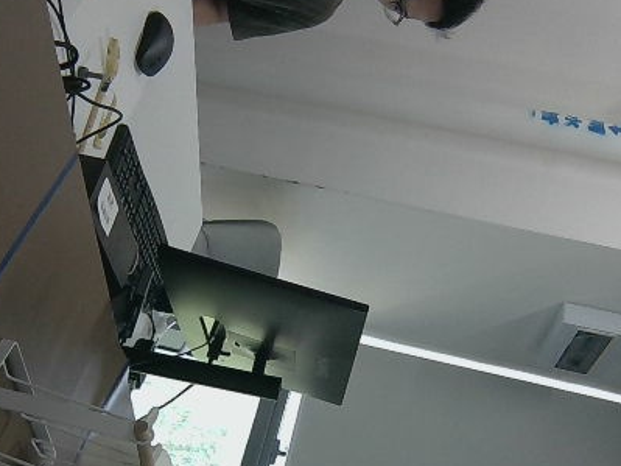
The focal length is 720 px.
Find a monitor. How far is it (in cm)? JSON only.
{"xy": [260, 324], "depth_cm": 115.5}
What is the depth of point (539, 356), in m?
2.794
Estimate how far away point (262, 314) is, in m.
1.114
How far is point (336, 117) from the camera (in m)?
2.548
